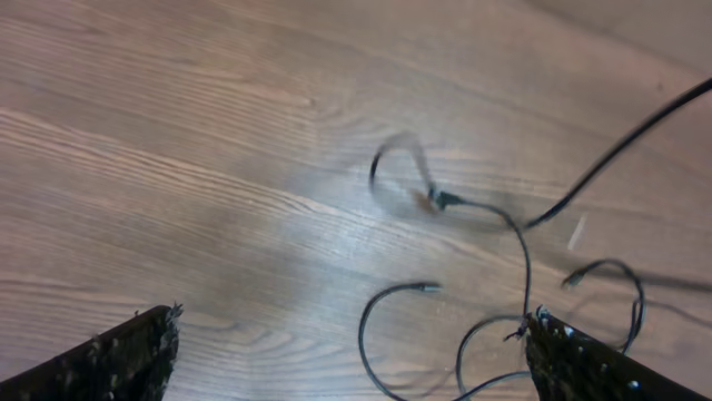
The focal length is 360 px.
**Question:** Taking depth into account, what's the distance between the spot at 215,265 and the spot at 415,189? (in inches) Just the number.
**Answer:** 10.4

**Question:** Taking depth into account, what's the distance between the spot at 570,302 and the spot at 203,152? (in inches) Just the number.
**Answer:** 20.6

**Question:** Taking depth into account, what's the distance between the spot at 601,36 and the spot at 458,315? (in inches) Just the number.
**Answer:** 19.0

